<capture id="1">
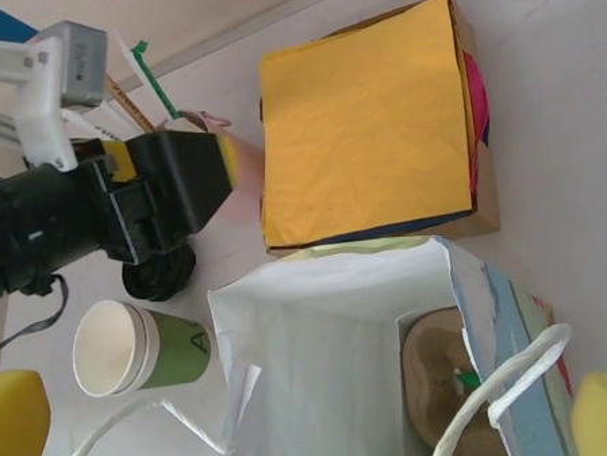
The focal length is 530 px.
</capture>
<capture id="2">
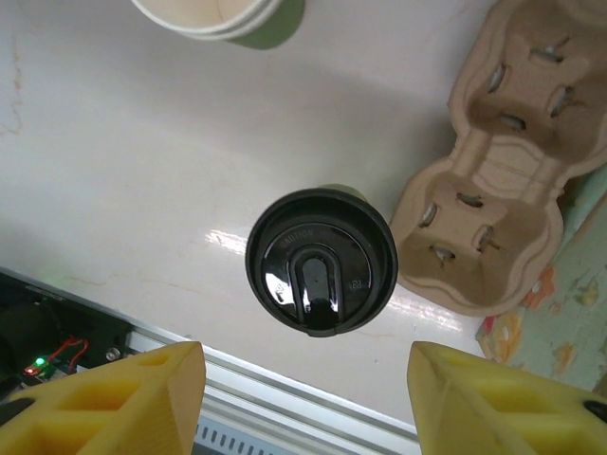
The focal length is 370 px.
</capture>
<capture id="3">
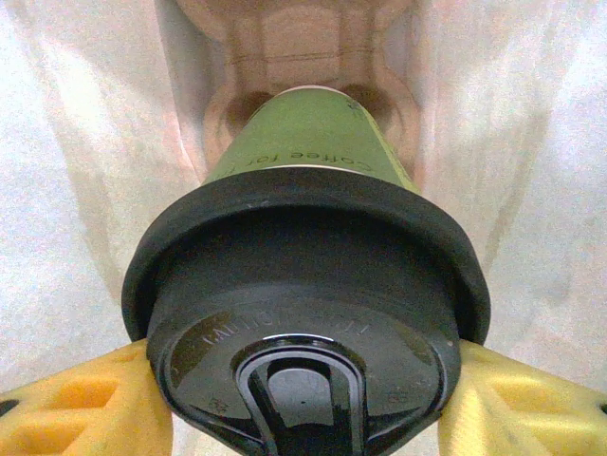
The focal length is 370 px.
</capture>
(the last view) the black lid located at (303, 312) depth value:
2.5 in
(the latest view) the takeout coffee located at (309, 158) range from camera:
3.3 in
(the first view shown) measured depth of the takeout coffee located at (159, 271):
24.5 in
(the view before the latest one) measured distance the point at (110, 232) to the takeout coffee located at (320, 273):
10.1 in
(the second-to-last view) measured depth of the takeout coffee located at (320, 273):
8.0 in
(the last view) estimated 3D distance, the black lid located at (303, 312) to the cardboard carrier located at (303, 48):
5.5 in
